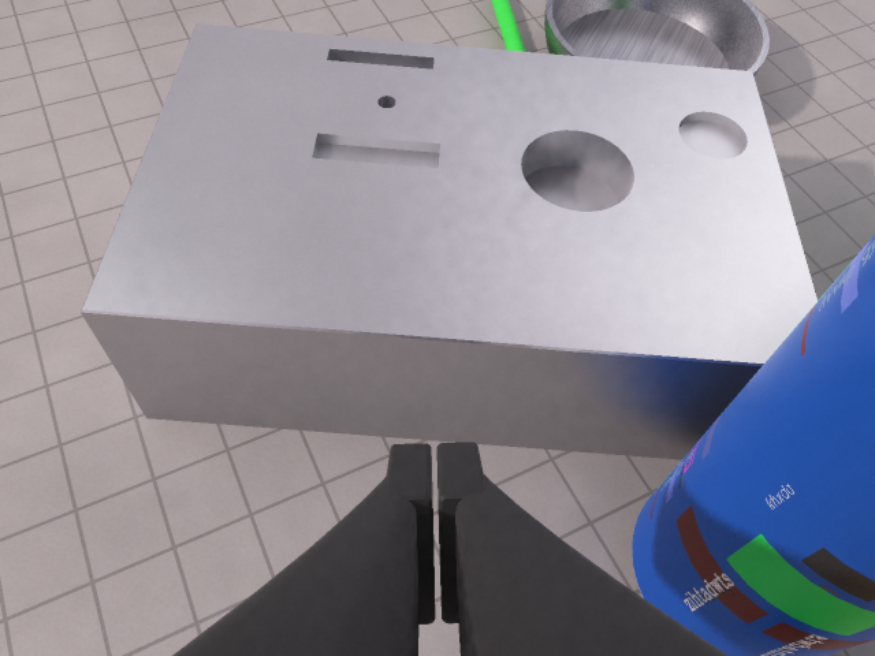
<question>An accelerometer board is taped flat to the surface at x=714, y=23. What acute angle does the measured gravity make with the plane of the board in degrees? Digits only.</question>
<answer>23</answer>
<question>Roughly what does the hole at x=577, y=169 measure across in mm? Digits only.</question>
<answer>31</answer>
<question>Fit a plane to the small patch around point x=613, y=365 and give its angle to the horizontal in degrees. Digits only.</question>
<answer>90</answer>
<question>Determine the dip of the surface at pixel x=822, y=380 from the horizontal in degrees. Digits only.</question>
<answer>90</answer>
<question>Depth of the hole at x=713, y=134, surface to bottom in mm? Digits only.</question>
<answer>4</answer>
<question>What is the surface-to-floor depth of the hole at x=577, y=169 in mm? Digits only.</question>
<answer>14</answer>
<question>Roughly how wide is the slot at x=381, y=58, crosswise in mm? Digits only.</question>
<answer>6</answer>
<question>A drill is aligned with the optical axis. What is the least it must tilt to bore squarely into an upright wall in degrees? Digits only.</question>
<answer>57</answer>
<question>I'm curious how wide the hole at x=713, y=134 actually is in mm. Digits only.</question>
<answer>20</answer>
